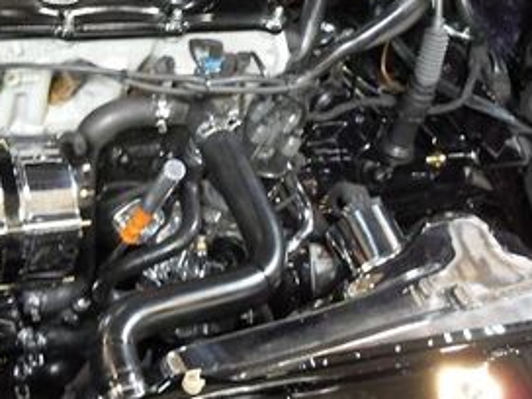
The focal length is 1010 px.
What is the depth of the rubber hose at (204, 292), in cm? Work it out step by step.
Endpoints: (245, 153), (109, 398)
Real size: about 28.9 cm
Size in the image = sqrt((245 - 109)^2 + (398 - 153)^2) = 280 px
Depth = focal length * real size / size in the image = 1010 * 28.9 / 280 = 104.2 cm
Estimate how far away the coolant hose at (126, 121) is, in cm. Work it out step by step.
Endpoints: (70, 149), (187, 106)
Real size: about 13.2 cm
Size in the image = sqrt((187 - 70)^2 + (149 - 106)^2) = 125 px
Depth = focal length * real size / size in the image = 1010 * 13.2 / 125 = 106.7 cm
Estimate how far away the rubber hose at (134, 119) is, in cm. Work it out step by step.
Endpoints: (69, 149), (187, 106)
Real size: about 13.3 cm
Size in the image = sqrt((187 - 69)^2 + (149 - 106)^2) = 126 px
Depth = focal length * real size / size in the image = 1010 * 13.3 / 126 = 106.6 cm
